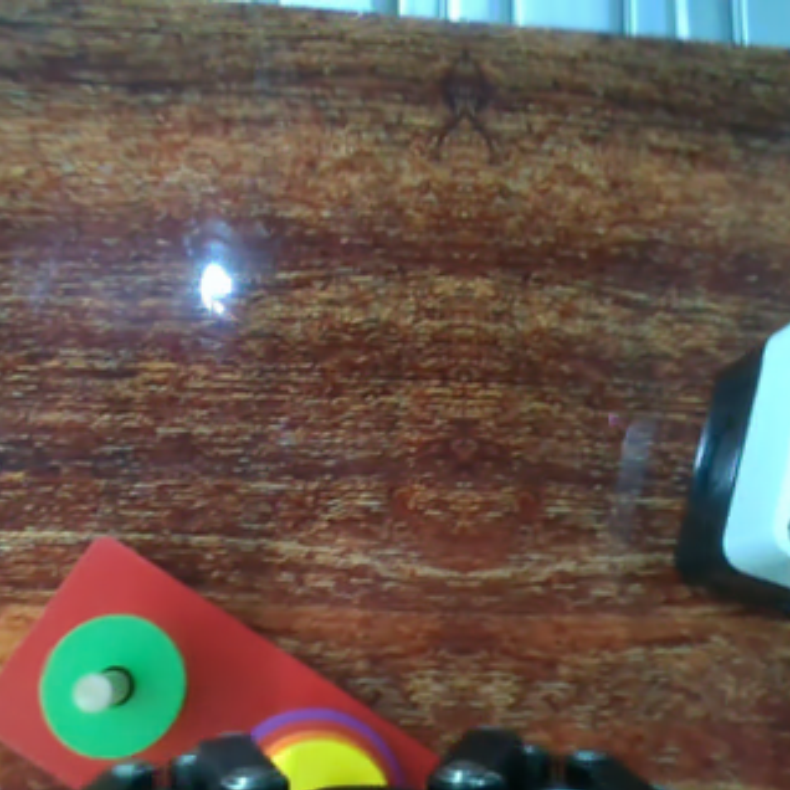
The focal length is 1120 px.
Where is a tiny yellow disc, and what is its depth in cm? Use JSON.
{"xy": [316, 761], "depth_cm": 26.9}
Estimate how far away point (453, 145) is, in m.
0.358
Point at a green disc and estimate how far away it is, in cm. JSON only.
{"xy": [113, 642], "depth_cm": 27.1}
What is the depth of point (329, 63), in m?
0.358
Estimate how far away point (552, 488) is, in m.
0.337
